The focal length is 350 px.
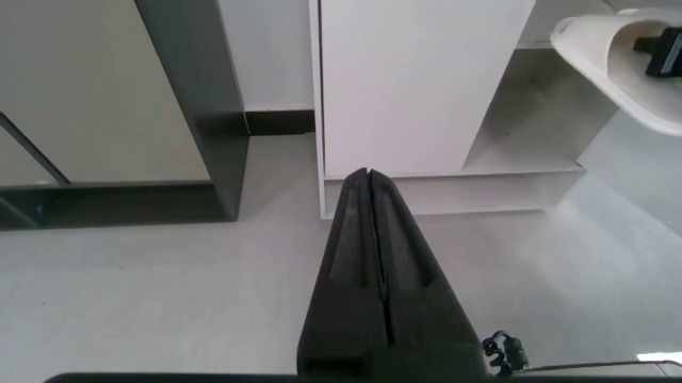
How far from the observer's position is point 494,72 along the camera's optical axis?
459mm

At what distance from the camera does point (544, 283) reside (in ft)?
2.131

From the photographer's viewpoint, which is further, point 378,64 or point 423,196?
point 423,196

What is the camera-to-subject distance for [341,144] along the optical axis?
547 millimetres

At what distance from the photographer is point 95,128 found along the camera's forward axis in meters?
0.494

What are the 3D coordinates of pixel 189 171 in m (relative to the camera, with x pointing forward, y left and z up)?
(0.577, 0.250, 0.040)

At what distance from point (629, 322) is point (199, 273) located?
774mm

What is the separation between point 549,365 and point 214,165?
64.4cm

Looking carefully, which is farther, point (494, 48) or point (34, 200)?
point (34, 200)

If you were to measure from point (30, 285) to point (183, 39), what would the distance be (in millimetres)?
536

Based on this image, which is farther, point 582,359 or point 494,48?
point 582,359

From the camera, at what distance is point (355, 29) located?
0.403 metres

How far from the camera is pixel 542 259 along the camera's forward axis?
678mm

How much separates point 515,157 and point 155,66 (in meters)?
0.591

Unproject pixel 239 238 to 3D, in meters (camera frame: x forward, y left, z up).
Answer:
(0.688, 0.199, -0.085)

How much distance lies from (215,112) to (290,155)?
0.247m

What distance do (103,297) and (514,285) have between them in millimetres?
743

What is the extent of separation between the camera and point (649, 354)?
582 millimetres

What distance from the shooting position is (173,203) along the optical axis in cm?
69.8

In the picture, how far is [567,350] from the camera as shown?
0.582 m

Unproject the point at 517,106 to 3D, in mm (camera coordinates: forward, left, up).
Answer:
(710, -362, 182)
